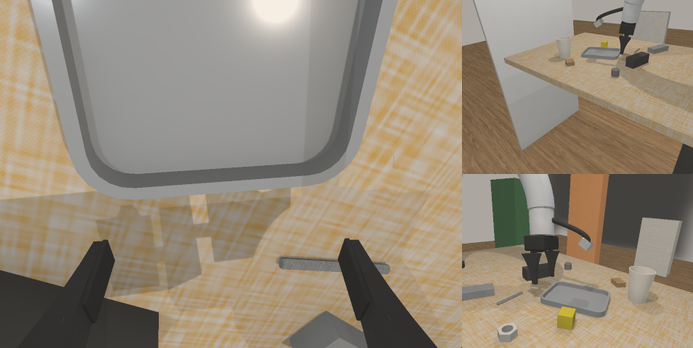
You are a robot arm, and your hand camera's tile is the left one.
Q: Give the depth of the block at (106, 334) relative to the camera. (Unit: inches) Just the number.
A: 7.1
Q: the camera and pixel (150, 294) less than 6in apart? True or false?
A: False.
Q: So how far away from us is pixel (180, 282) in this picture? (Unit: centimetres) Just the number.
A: 20.3
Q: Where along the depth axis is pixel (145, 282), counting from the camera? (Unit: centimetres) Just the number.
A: 19.8
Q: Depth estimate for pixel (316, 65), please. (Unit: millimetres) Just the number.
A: 145
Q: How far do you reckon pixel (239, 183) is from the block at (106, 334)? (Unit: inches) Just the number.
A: 4.4
